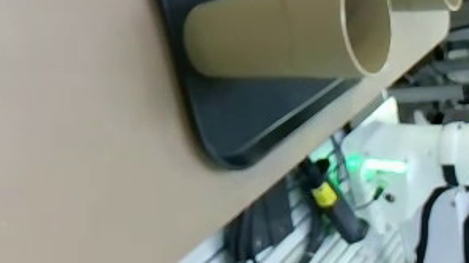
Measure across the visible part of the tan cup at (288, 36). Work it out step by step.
Actual size ≈ 16.6 cm
Edge pixels: (192, 61), (389, 11)
Size in pixels = sqrt((389 - 192)^2 + (61 - 11)^2) = 203 px
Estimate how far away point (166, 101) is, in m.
0.46
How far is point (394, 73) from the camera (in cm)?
84.4
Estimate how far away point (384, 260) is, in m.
1.13
